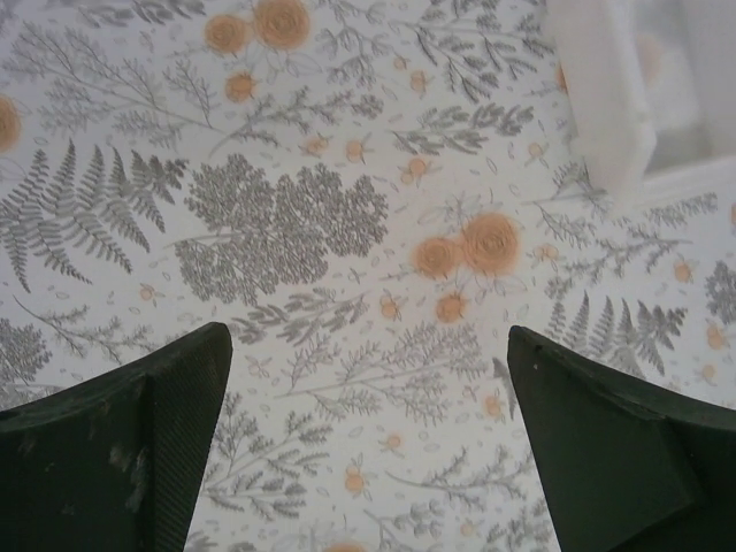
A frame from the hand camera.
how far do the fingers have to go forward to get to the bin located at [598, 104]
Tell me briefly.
0.199 meters more.
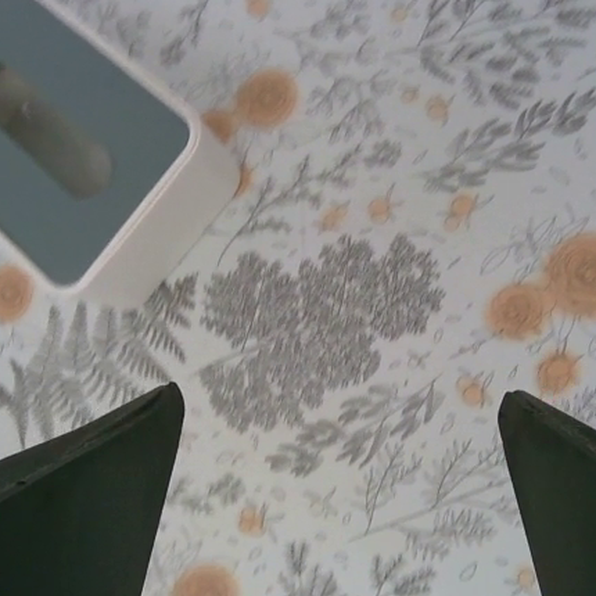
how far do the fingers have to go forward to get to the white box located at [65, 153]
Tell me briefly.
0.189 meters more.
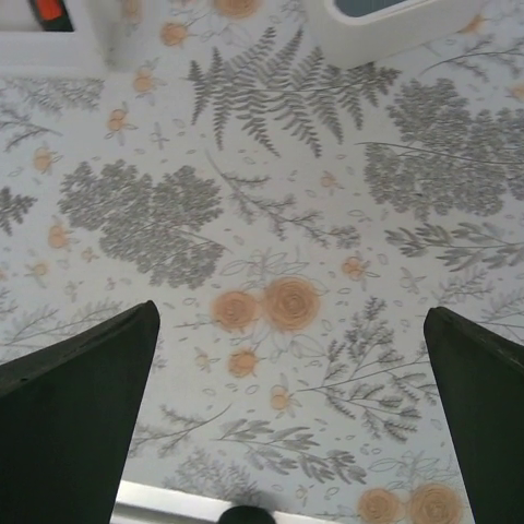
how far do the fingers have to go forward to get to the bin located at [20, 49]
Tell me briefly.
0.206 meters more.
